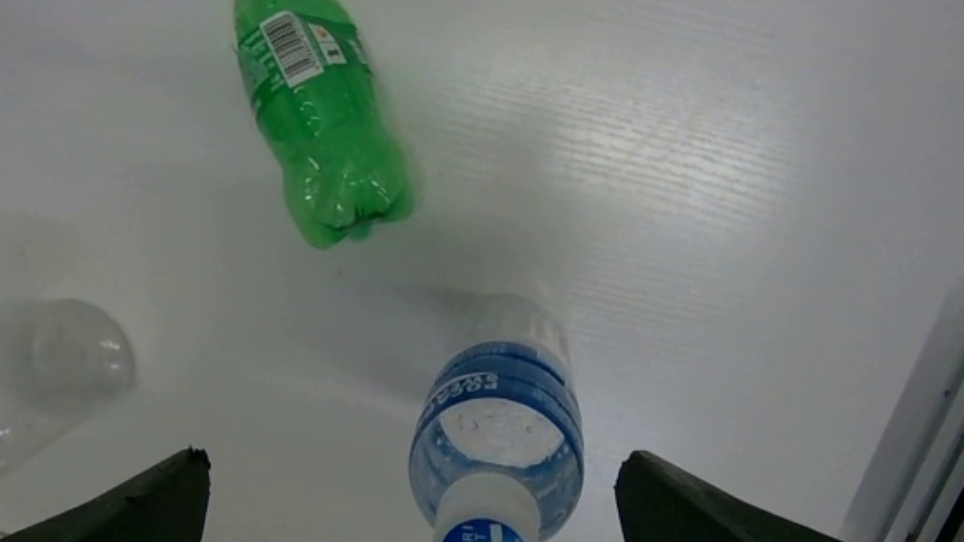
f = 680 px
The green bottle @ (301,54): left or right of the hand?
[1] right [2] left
2
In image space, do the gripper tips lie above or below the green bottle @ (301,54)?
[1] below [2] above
1
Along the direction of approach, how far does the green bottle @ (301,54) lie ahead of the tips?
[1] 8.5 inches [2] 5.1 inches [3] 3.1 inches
1
